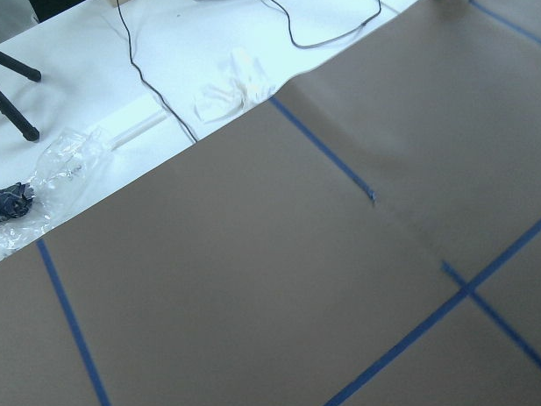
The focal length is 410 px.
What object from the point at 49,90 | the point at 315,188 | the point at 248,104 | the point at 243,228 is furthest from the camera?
the point at 49,90

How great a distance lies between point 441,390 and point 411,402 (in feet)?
0.122

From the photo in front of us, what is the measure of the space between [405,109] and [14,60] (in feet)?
3.306

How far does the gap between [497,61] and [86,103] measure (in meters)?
0.930

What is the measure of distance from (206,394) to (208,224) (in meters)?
0.214

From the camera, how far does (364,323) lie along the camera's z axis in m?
0.488

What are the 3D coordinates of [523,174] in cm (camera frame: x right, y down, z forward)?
(36.2, -4.2, 58.6)

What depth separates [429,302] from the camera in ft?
1.653

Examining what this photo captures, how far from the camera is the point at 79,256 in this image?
0.528 meters

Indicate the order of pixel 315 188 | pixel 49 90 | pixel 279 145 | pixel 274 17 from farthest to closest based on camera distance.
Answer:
pixel 274 17
pixel 49 90
pixel 279 145
pixel 315 188

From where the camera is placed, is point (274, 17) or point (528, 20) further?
point (274, 17)

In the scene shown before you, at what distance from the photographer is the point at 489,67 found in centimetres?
66.0

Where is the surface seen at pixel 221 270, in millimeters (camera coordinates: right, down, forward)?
(-63, 87, 522)

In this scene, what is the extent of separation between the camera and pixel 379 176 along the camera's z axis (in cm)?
61.3

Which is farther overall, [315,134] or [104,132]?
[104,132]

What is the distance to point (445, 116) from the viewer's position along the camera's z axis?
645 mm

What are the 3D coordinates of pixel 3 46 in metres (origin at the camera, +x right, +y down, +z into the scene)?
(-0.777, -0.457, 1.180)

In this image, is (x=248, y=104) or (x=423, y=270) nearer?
(x=423, y=270)

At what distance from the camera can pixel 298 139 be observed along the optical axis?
649mm

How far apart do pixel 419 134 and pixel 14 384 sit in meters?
0.633

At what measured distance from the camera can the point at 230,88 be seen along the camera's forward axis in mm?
1039

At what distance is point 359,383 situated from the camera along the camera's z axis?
449mm

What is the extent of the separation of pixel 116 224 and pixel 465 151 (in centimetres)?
52.3
